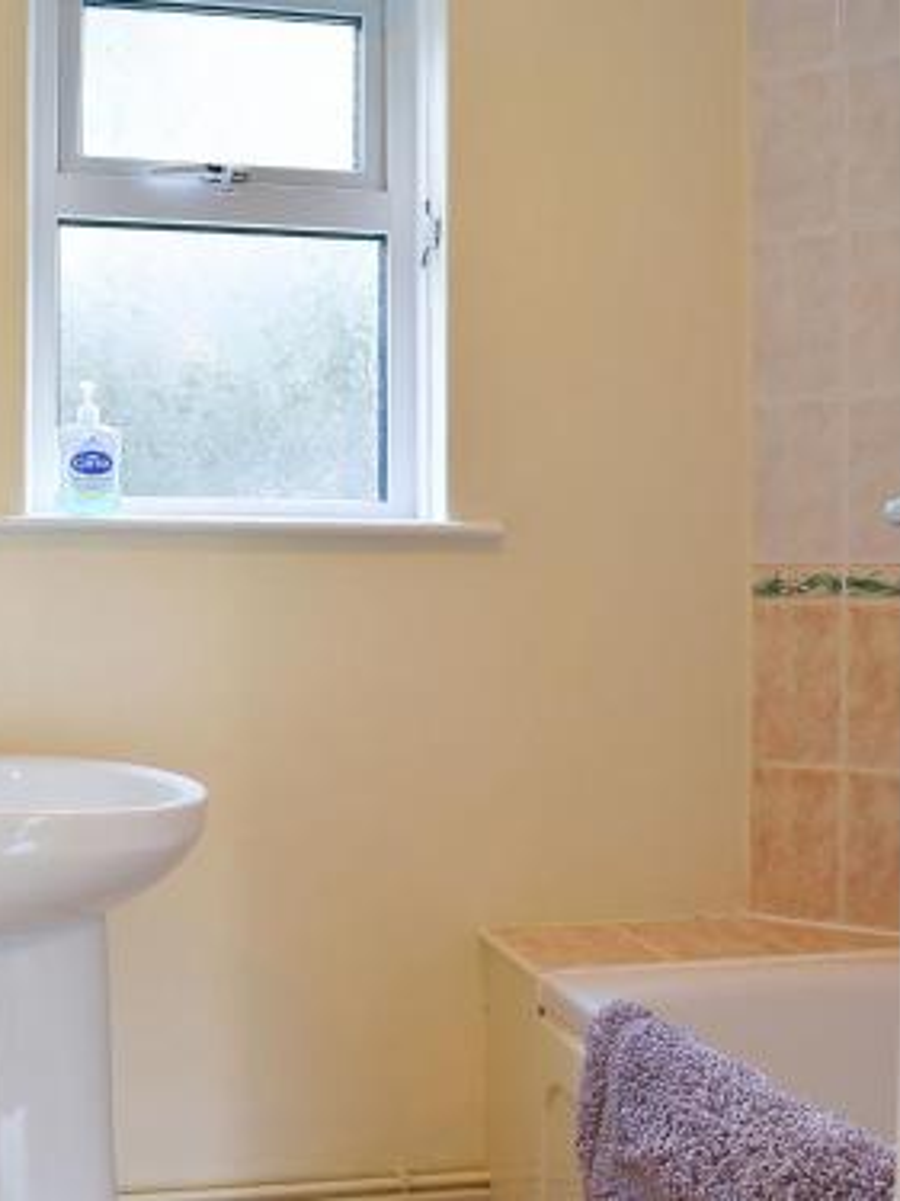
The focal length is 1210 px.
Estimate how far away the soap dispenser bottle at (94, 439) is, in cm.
175.0
